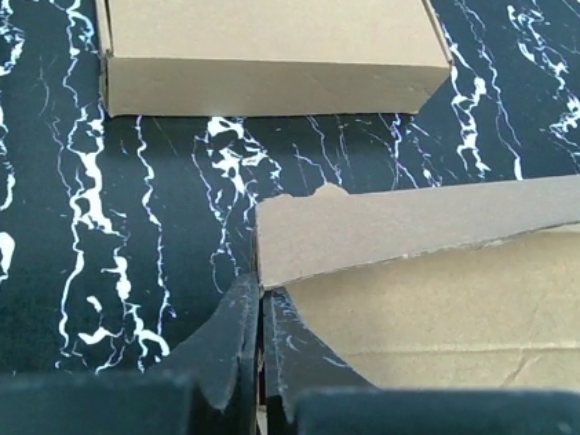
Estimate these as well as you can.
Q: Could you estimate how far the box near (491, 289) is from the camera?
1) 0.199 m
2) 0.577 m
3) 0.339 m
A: 1
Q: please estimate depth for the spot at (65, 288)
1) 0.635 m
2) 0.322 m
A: 2
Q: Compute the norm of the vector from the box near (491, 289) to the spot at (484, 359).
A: 0.026 m
